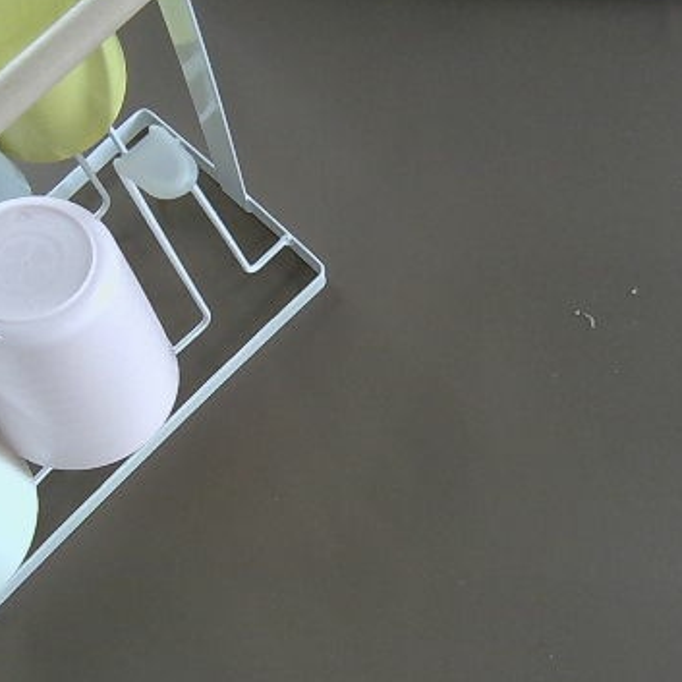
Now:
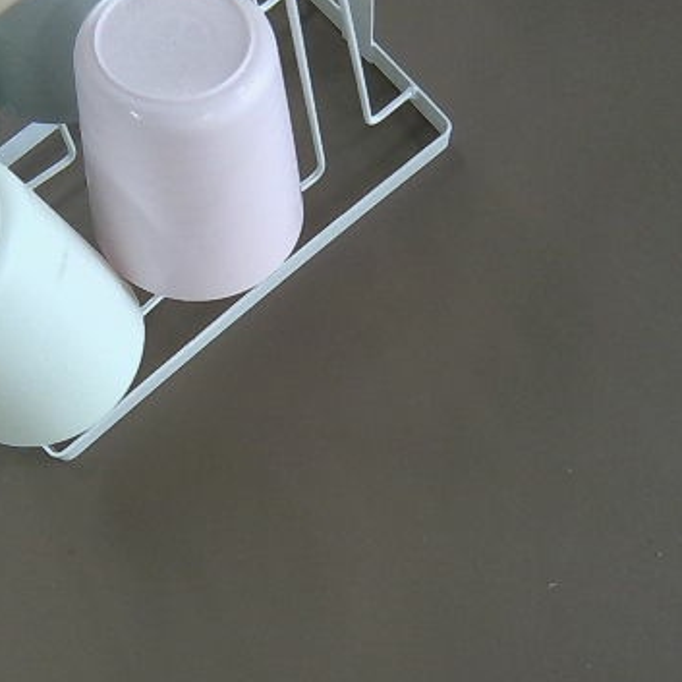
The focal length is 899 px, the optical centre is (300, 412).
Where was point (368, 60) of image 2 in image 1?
[247, 212]
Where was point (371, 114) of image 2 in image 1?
[250, 264]
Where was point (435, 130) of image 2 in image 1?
[313, 271]
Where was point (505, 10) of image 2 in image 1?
[368, 155]
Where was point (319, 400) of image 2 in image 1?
[223, 534]
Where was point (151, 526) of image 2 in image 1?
[72, 670]
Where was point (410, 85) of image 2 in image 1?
[285, 234]
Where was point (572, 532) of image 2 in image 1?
[468, 640]
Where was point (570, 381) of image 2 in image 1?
[455, 496]
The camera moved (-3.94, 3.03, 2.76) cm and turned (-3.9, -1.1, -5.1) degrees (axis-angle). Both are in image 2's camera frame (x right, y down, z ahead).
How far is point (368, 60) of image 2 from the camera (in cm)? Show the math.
Same point in image 1: (247, 212)
Lens distortion: small
Corrected for the turn = (247, 212) rotated by (3.9, 1.1, 5.1) degrees = (285, 144)
Disparity in y = 144 - 60 = 84 px
Pixels from centre = 144 - 412 = -268 px
Depth = (focal length * move down - pixels from centre * move ahead) / disparity = (899 * 3.03 - (-268) * 2.76) / 84 = (2723.97 - (-739.68)) / 84 = 3463.65 / 84 = 41.2 cm
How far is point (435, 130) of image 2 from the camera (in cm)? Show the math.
Same point in image 1: (313, 271)
Lens distortion: small
Corrected for the turn = (313, 271) rotated by (3.9, 1.1, 5.1) degrees = (346, 210)
Disparity in x = 346 - 435 = -89 px
Pixels from centre = 346 - 300 = 46 px
Depth = (focal length * move right - pixels from centre * move ahead) / disparity = (899 * (-3.94) - 46 * 2.76) / (-89) = (-3542.06 - 126.96) / (-89) = -3669.02 / (-89) = 41.2 cm
